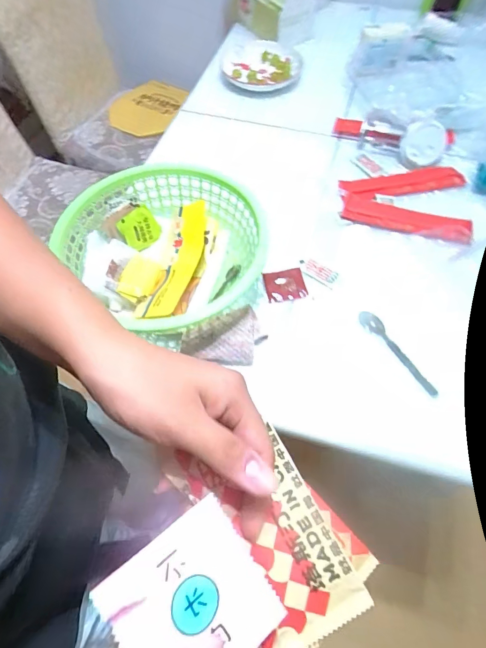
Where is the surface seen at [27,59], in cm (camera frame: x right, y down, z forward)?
(-63.5, -78.2, 110.9)

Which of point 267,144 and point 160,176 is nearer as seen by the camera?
point 160,176

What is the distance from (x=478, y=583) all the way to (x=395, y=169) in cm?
120.7

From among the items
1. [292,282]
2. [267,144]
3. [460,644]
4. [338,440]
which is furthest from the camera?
[460,644]

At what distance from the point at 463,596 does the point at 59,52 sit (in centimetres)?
222.0

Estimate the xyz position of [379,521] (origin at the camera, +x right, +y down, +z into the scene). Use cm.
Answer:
(46.9, 67.8, 128.7)

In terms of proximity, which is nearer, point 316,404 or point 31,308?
point 31,308

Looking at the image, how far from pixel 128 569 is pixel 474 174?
88.1cm

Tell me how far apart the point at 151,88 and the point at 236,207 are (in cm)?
111.4

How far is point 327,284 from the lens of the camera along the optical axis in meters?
0.644

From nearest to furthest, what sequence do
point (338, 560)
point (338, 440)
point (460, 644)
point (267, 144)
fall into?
point (338, 560)
point (338, 440)
point (267, 144)
point (460, 644)

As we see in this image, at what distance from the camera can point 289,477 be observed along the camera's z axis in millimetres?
235

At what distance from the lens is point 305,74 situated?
3.188 feet

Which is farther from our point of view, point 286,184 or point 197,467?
point 286,184

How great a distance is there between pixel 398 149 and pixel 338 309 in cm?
41.6

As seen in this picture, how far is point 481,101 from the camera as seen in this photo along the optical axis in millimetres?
840

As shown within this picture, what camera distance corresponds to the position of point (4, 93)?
143.8 cm

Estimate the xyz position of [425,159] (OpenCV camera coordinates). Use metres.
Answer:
(0.376, -0.340, 0.775)

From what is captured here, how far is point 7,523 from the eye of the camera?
9.87 inches

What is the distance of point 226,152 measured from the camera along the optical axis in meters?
1.007

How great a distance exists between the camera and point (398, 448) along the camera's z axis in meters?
0.519

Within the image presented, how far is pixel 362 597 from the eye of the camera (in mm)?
209

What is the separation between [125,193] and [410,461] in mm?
617
